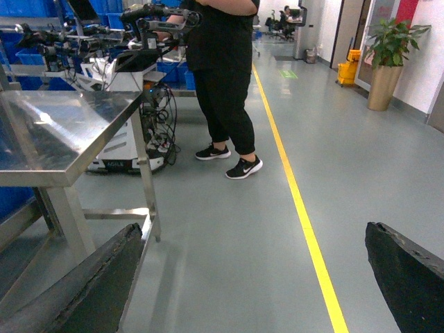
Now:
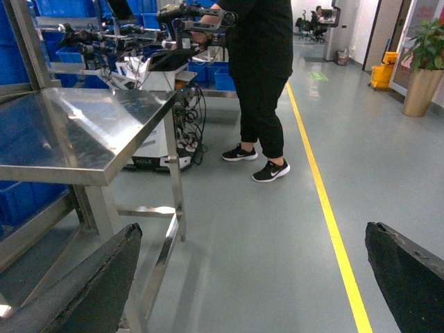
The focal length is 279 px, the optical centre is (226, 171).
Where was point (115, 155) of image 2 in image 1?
[78, 155]
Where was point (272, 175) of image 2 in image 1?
[244, 172]
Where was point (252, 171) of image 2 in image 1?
[225, 168]
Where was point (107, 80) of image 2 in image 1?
[72, 82]
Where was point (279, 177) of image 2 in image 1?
[252, 174]
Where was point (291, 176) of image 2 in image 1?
[263, 172]
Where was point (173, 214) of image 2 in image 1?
[147, 214]
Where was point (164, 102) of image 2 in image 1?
[130, 101]
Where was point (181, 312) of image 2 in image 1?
[157, 312]
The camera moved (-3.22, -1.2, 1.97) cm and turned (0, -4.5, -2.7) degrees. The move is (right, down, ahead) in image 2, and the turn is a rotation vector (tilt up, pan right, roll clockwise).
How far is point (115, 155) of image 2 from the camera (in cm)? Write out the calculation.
Match in image 1: (78, 155)
Lens distortion: small
With the camera's turn undone = (78, 155) rotated by (0, 4.5, 2.7) degrees = (106, 149)
Disparity in x = 106 - 115 = -9 px, too small to triangulate
Depth by eye ≈ 61.2 cm
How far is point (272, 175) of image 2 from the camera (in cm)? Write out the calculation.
Match in image 1: (244, 172)
Lens distortion: small
With the camera's turn undone = (244, 172) rotated by (0, 4.5, 2.7) degrees = (266, 173)
Disparity in x = 266 - 272 = -6 px, too small to triangulate
Depth by eye ≈ 198.7 cm
